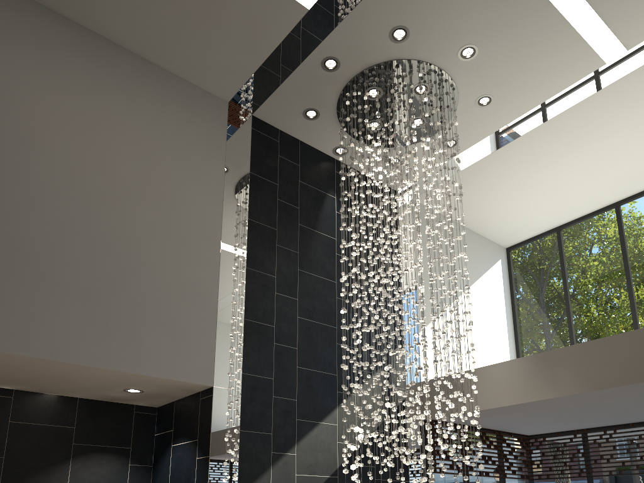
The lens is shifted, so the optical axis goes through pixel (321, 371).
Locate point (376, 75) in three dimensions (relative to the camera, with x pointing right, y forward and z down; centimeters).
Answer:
(55, 546, -299)

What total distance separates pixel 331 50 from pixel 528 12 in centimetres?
178

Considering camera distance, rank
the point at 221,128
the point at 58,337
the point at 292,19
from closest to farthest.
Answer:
the point at 58,337 < the point at 292,19 < the point at 221,128

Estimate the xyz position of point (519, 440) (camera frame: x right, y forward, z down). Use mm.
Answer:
(2889, 7947, 1008)

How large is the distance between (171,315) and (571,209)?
240 inches

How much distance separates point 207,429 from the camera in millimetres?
4965

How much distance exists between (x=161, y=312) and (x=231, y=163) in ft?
6.32

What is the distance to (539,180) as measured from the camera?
283 inches

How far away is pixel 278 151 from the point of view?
6.15 metres

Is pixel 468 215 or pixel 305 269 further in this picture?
pixel 468 215

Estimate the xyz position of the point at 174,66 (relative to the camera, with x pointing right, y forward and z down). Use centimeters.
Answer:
(-146, 537, -302)

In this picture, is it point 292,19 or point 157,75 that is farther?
point 157,75

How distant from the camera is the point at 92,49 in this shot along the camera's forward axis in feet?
16.2

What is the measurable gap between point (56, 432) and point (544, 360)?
4.98 m

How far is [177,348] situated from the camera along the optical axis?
487 cm

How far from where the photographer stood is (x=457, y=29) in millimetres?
4953

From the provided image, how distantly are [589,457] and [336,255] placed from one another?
444 centimetres

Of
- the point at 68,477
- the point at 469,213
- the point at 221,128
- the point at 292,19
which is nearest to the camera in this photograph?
the point at 292,19

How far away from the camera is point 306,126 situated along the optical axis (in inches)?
244

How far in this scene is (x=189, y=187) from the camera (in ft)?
17.4

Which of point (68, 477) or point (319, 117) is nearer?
point (68, 477)

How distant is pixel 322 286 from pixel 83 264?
8.51ft

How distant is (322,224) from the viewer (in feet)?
20.9
